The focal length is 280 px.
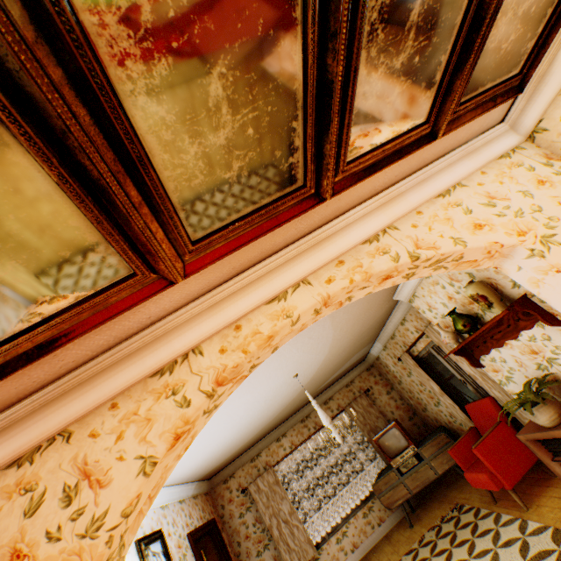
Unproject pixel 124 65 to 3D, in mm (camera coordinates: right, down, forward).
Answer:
(-451, -623, 812)

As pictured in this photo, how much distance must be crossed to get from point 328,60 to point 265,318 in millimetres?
1337

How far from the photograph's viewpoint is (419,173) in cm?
225

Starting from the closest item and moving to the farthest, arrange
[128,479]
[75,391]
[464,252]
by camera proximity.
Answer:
[128,479] → [75,391] → [464,252]

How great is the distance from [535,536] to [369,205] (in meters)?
4.40

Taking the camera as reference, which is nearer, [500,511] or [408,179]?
[408,179]

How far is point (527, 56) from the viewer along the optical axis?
79.3 inches

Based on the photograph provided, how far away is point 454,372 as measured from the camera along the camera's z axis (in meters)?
5.35

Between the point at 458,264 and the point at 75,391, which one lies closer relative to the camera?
the point at 75,391

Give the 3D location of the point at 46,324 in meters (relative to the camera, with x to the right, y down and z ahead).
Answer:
(-1.03, 0.19, 1.23)

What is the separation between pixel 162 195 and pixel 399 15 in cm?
127

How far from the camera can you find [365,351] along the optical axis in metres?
7.40

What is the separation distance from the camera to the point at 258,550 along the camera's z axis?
640cm

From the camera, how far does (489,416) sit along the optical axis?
15.1 feet

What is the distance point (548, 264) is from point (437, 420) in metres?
6.32

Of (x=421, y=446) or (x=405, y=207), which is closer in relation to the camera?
(x=405, y=207)

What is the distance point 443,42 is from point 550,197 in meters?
1.55

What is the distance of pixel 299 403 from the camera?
23.4 ft

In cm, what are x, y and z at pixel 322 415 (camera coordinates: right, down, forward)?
(65, 209, 436)

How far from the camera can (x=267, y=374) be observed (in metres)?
3.81

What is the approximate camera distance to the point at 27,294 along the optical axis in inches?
43.9

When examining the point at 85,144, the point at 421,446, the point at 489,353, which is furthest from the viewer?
the point at 421,446

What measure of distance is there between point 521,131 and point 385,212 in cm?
164
